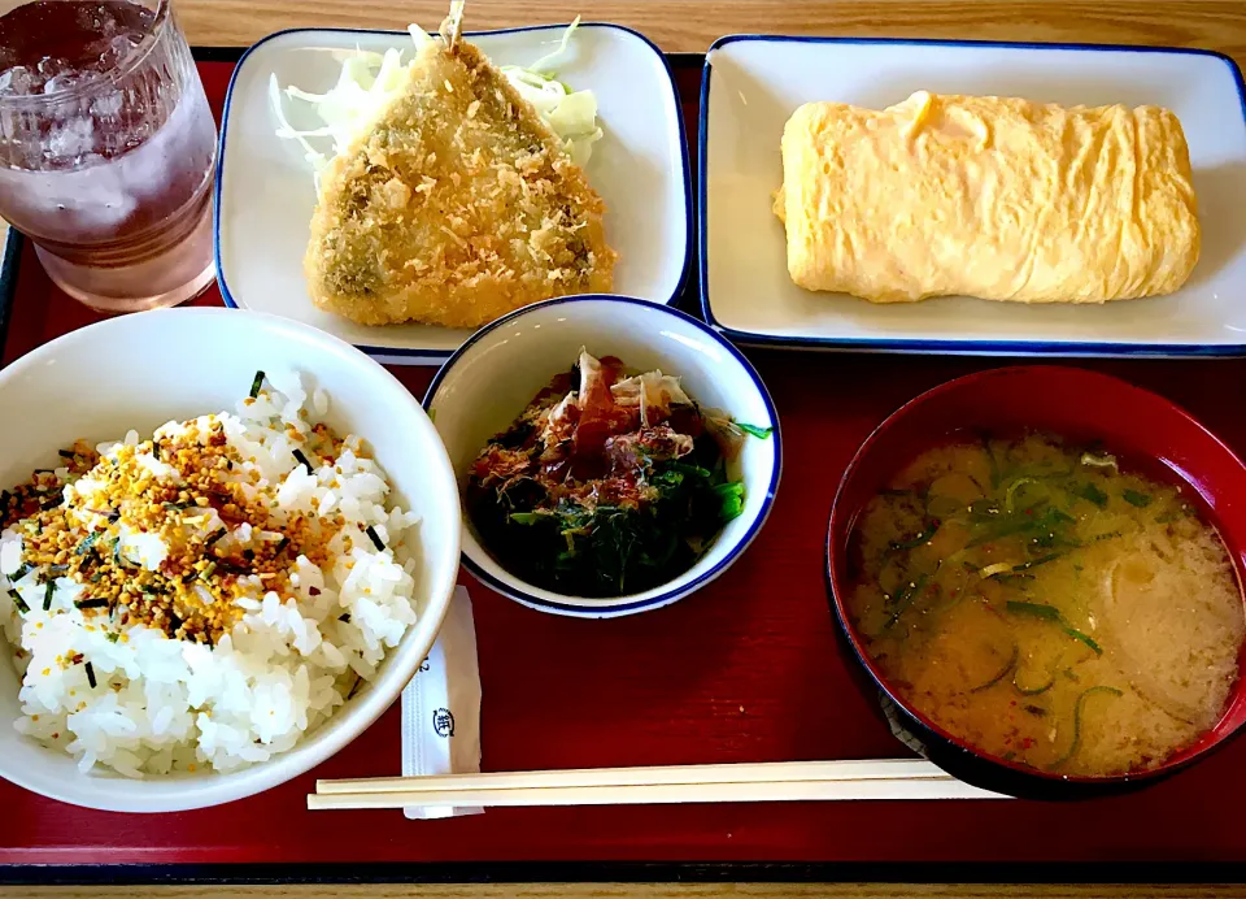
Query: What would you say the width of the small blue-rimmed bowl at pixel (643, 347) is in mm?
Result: The real width of the small blue-rimmed bowl at pixel (643, 347) is roughly 101mm.
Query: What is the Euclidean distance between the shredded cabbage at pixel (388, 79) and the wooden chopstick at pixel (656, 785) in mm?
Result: The segment joining the shredded cabbage at pixel (388, 79) and the wooden chopstick at pixel (656, 785) has a length of 247mm.
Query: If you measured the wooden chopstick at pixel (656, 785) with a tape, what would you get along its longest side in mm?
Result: Measured end to end, the wooden chopstick at pixel (656, 785) is approximately 184mm.
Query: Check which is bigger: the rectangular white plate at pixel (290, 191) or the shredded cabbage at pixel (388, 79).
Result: Going by longest dimension, the larger of the rectangular white plate at pixel (290, 191) and the shredded cabbage at pixel (388, 79) is the rectangular white plate.
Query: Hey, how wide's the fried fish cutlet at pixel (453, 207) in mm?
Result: The width of the fried fish cutlet at pixel (453, 207) is 88mm.
